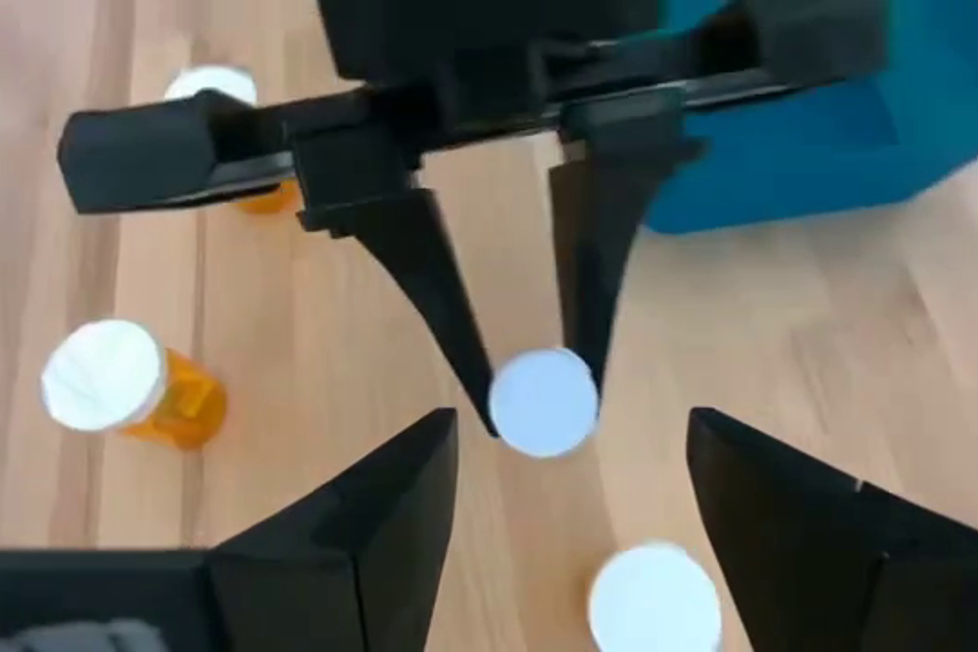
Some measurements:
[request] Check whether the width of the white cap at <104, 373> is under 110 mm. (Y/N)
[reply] Y
